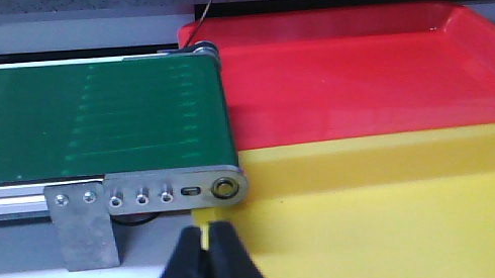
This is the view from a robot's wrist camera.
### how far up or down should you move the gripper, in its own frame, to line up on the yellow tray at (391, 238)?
Move 107 mm down.

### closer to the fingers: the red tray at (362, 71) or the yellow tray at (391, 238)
I'd say the yellow tray.

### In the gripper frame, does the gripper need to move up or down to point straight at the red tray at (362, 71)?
Move down.

